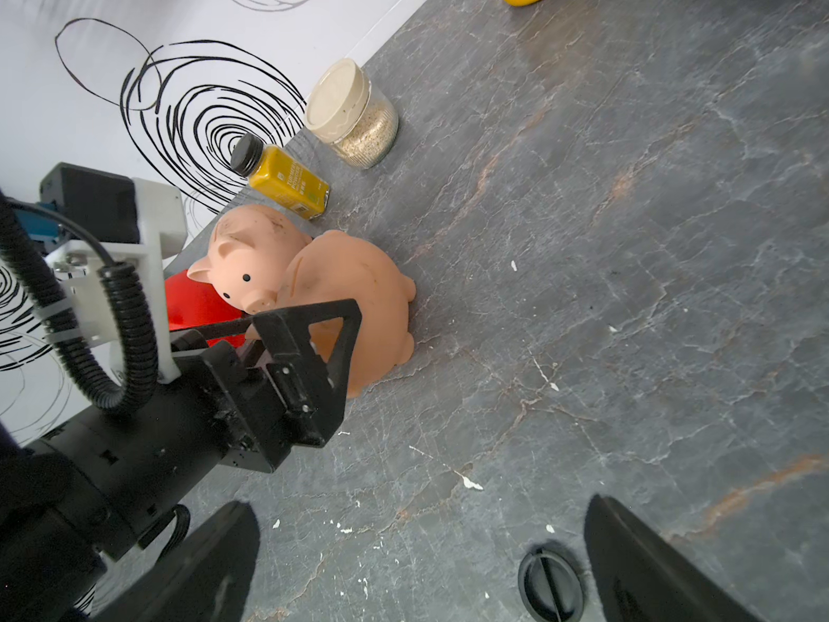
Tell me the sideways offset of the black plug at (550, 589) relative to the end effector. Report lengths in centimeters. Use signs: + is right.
7.2
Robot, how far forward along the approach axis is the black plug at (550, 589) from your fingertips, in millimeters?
51
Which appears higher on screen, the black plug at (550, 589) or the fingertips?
the fingertips
